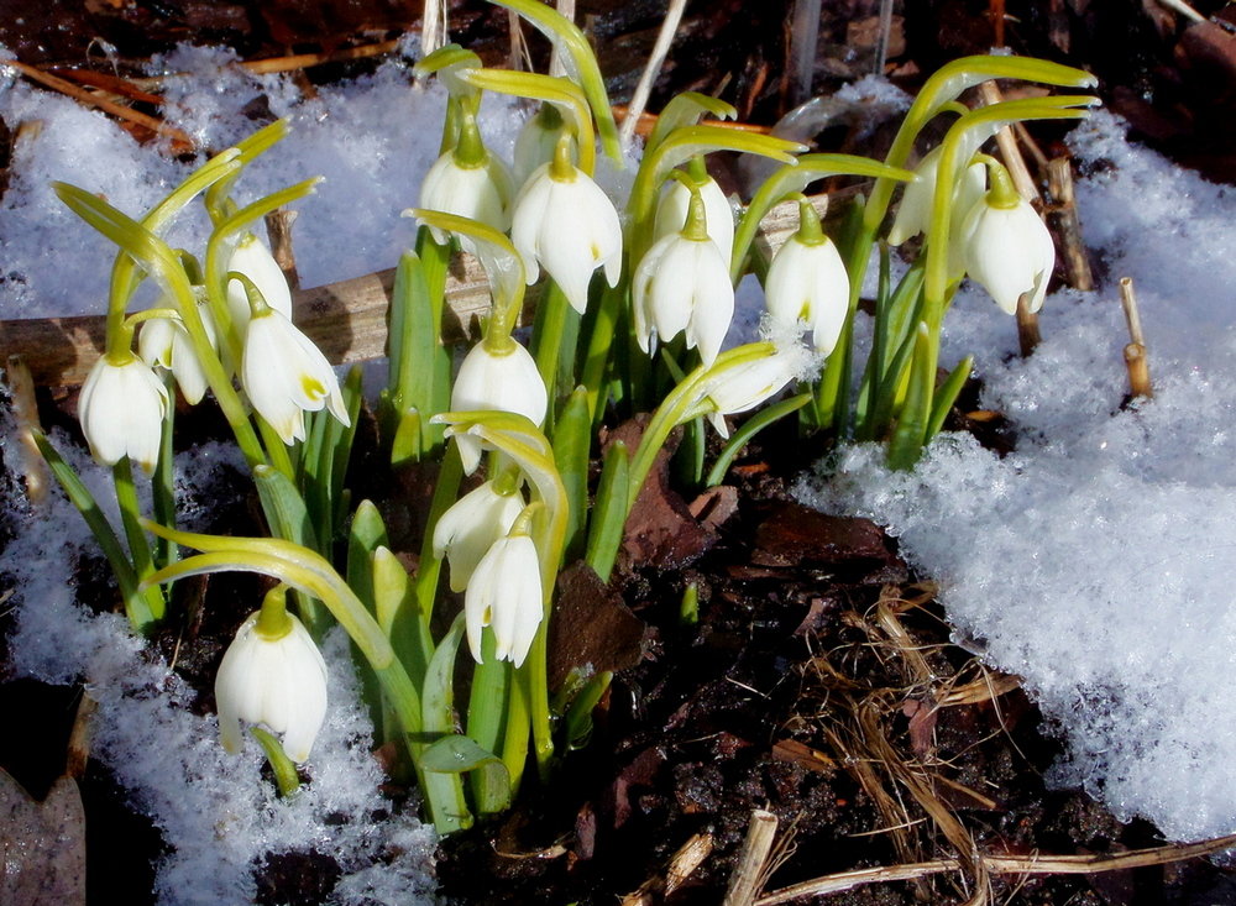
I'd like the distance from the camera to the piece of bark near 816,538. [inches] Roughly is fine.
14
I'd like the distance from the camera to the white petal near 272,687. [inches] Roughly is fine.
11
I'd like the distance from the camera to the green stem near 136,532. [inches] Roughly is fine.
13
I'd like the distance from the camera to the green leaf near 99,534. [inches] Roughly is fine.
13
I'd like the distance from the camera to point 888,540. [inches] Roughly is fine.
15
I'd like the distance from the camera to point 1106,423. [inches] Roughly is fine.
16
